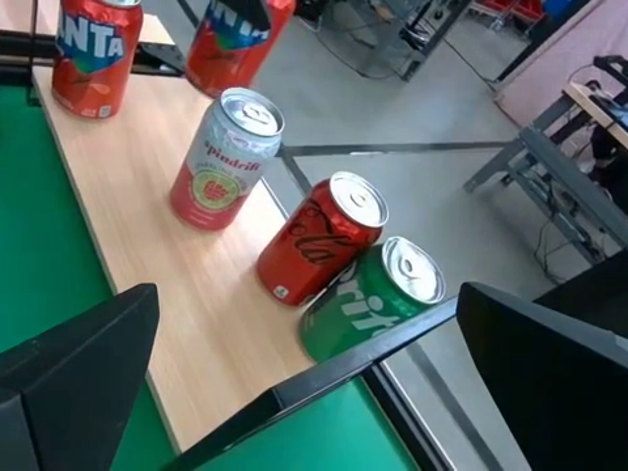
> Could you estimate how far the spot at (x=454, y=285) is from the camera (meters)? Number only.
2.130
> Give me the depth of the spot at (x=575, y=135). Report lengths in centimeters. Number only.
285.9
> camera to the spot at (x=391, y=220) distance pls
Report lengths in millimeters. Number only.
2208
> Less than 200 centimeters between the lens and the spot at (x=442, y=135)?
no
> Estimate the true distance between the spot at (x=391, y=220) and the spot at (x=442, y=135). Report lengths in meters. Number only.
1.331
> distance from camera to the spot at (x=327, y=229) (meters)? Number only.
0.316
